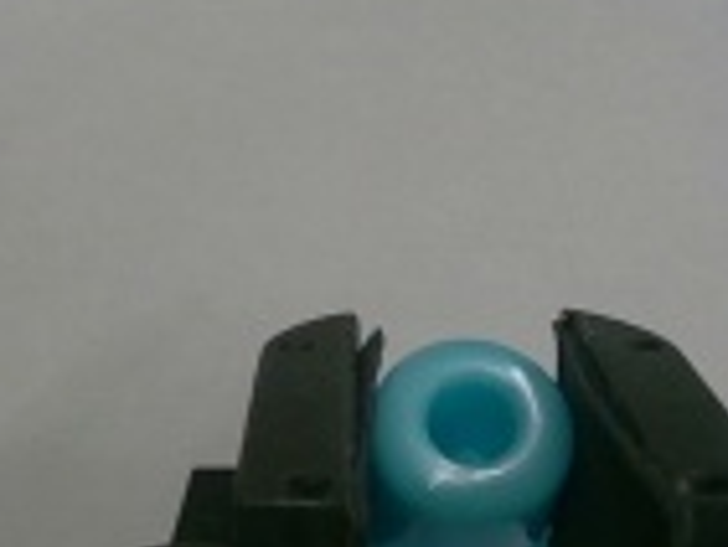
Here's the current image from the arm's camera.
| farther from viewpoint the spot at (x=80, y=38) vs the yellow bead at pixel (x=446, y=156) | Yellow bead not visible |
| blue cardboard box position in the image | Not in the image |
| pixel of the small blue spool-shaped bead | (x=467, y=492) |
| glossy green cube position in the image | Not in frame |
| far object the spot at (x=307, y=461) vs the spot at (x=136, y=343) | The spot at (x=136, y=343) |
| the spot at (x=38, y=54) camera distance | 0.170 m |
